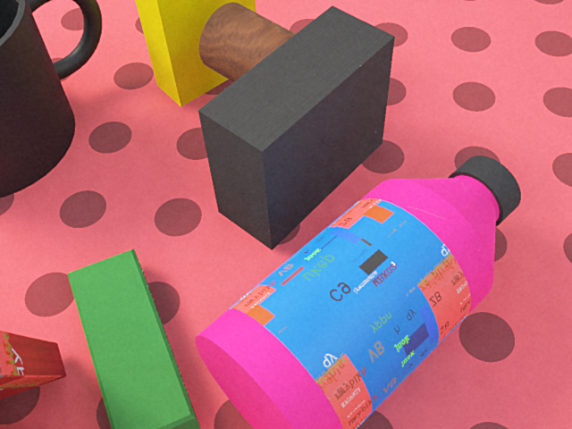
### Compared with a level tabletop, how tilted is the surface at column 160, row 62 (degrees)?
90

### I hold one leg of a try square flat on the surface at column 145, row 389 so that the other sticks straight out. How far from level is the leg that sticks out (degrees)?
90

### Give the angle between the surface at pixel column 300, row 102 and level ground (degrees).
0

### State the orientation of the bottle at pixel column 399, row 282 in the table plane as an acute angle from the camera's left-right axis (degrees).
44

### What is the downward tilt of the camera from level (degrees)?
54

